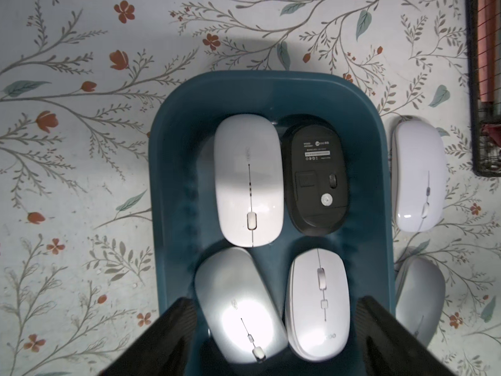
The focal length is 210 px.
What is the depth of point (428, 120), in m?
0.240
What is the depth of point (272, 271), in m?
0.204
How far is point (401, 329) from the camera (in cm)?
7.3
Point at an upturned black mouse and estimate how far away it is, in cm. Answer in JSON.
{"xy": [317, 179], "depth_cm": 18.1}
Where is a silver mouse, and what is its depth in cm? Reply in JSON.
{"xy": [238, 302], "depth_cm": 17.6}
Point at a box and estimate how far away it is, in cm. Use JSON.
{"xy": [167, 163], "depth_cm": 13.9}
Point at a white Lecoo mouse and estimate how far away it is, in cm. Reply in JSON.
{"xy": [318, 302], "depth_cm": 18.5}
